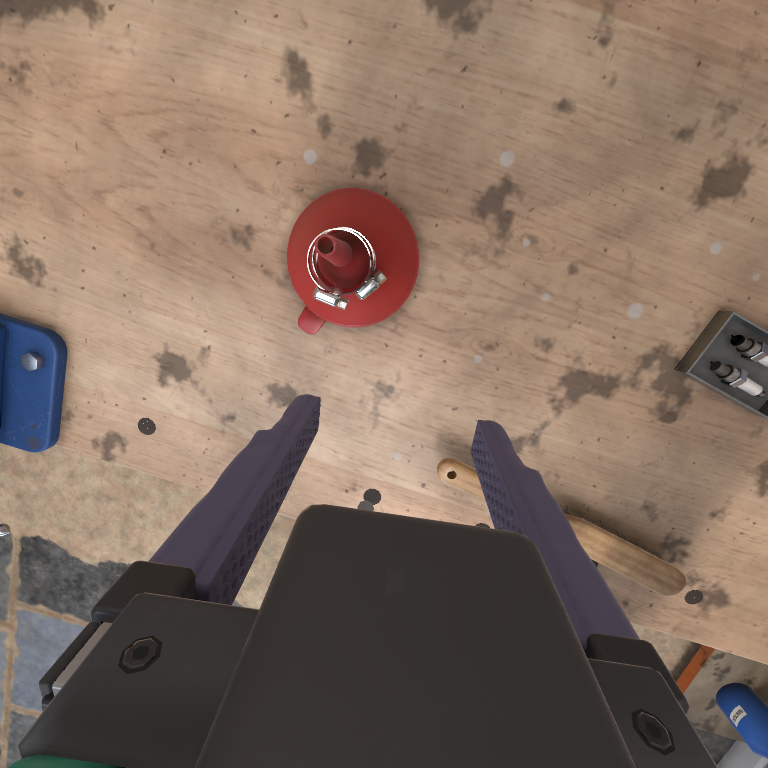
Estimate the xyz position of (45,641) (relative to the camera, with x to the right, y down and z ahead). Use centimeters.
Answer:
(-147.1, 111.9, 162.3)

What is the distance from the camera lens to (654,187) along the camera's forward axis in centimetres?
30.4

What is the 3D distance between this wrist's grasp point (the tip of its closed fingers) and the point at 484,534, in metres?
0.121

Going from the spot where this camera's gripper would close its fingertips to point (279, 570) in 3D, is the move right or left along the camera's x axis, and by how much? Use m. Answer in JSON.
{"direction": "left", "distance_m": 0.017}

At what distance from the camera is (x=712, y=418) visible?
1.147ft

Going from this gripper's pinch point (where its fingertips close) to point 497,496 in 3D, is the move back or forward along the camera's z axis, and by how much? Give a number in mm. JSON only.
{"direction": "back", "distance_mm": 45}

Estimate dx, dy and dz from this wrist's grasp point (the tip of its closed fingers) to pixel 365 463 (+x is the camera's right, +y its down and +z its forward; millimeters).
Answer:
(-24, 62, 210)

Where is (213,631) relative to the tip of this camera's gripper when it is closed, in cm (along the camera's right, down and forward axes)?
(-3.0, 1.7, -11.5)

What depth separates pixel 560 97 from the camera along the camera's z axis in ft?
0.958

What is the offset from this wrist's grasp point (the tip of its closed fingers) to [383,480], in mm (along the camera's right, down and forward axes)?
(-6, 80, 214)

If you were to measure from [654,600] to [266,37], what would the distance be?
2.105 feet

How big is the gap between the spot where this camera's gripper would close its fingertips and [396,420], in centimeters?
19.8

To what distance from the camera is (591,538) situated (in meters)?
0.346

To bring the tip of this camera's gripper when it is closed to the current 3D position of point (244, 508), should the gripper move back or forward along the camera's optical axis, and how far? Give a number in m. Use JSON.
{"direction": "back", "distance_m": 0.075}

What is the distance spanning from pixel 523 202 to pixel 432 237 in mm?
79

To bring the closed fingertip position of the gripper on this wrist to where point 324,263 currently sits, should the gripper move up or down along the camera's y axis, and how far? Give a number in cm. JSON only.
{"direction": "up", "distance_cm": 10.5}

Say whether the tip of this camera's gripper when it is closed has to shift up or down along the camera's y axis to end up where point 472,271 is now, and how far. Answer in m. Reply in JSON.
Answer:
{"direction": "up", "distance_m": 0.117}

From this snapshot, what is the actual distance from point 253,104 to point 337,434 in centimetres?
29.1

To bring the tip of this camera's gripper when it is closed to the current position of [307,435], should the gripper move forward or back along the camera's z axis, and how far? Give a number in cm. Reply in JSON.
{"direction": "back", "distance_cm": 2.5}

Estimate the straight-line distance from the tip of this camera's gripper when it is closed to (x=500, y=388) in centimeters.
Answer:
21.2
